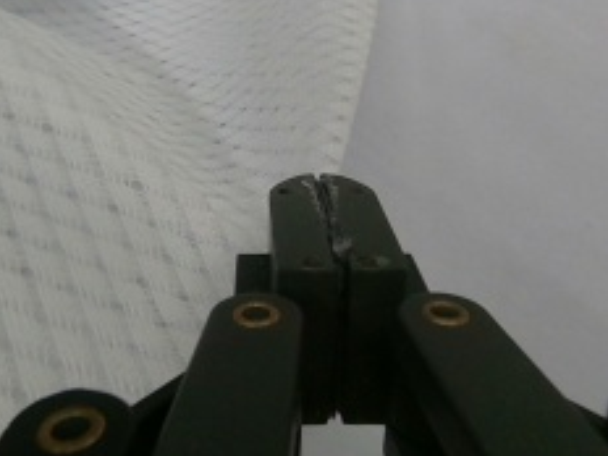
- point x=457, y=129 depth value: 18 cm.
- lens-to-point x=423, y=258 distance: 17 cm.
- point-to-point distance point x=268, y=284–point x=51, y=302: 7 cm.
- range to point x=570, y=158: 18 cm.
